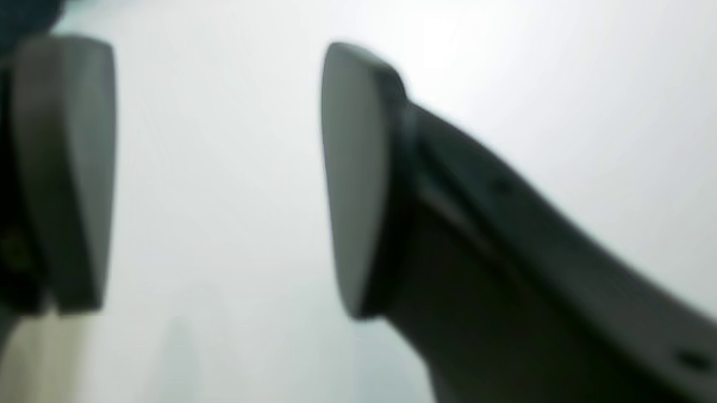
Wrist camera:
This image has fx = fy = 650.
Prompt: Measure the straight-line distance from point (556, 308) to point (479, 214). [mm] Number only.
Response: 14

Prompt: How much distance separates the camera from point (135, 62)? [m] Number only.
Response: 0.170

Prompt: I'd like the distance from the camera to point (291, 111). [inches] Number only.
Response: 7.2

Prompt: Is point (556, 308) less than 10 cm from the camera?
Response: Yes.

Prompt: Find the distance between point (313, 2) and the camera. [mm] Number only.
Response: 190

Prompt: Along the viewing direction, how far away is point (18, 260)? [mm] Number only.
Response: 82

